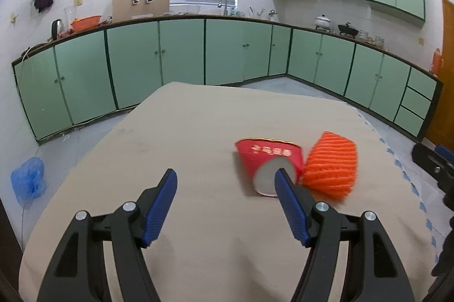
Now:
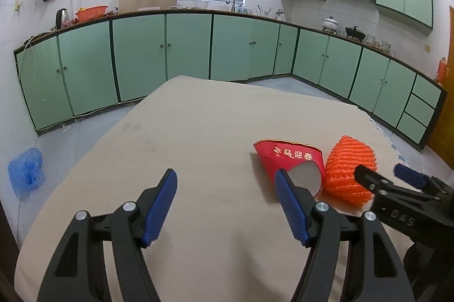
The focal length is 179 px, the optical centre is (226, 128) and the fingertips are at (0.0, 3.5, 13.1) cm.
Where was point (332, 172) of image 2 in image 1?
[309, 166]
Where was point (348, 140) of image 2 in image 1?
[328, 135]
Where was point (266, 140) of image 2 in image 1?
[247, 139]
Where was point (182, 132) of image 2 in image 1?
[172, 135]
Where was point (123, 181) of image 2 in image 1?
[120, 182]
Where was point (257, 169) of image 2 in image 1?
[239, 166]
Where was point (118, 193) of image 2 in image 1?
[116, 195]
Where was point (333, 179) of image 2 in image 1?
[309, 173]
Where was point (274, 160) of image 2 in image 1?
[253, 157]
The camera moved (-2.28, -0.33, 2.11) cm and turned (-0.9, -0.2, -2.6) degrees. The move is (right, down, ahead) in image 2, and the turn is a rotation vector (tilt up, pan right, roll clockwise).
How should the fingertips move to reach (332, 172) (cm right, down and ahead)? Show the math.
Same point in image 1: (309, 166)
Lens distortion: too large to triangulate
Estimated depth ~ 17.2 cm
Right of the camera ~ 12.0 cm
Down from the camera ~ 5.0 cm
From the fingertips = (right, down, depth) - fingertips = (12.0, 5.0, 17.2) - (0.0, 3.5, 13.1) = (12.0, 1.5, 4.1) cm
Between the fingers? no
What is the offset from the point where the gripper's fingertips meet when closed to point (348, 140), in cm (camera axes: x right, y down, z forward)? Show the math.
Same point in image 1: (328, 135)
Lens distortion: too large to triangulate
Estimated depth ~ 21.5 cm
Right of the camera ~ 17.5 cm
Down from the camera ~ 1.7 cm
From the fingertips = (right, down, depth) - fingertips = (17.5, 1.7, 21.5) - (0.0, 3.5, 13.1) = (17.5, -1.8, 8.4) cm
Between the fingers? no
